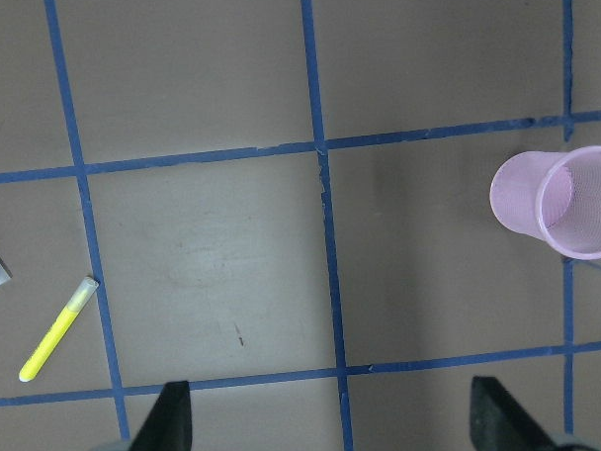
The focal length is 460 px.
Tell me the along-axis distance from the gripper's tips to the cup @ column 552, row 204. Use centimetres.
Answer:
around 30.4 centimeters
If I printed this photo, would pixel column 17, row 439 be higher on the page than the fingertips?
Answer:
no
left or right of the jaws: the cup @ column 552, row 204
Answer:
right
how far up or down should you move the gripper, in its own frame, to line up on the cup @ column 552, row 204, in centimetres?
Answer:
up 4.4 centimeters
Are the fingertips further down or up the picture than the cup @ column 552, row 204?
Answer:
down
